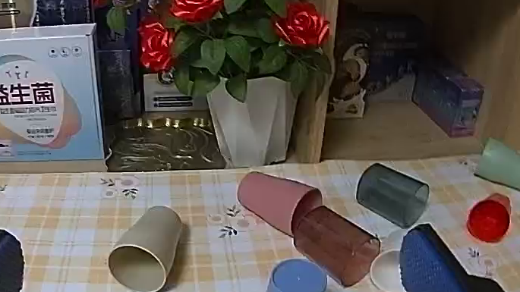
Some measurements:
Comparing the green cup located at (500, 165) and the beige cup located at (142, 243), the more distant object is the green cup.
Width-wise, the beige cup located at (142, 243) comes in at 63 millimetres.
Looking through the camera, the red cup located at (487, 223) is about 579 millimetres away.
